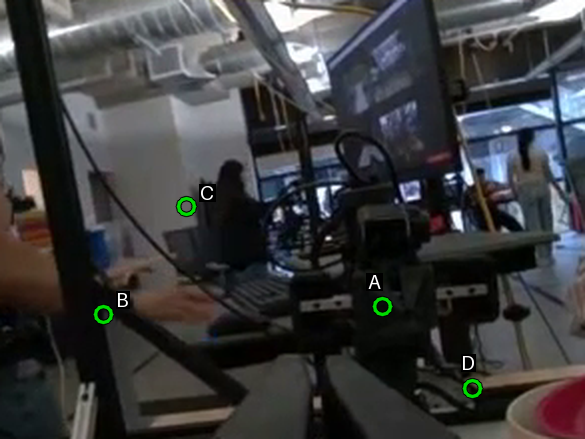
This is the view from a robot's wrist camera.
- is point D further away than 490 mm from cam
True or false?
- true
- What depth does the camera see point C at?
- 4829 mm
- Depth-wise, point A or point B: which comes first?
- point A
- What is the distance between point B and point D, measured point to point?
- 456 mm
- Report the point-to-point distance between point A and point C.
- 4351 mm
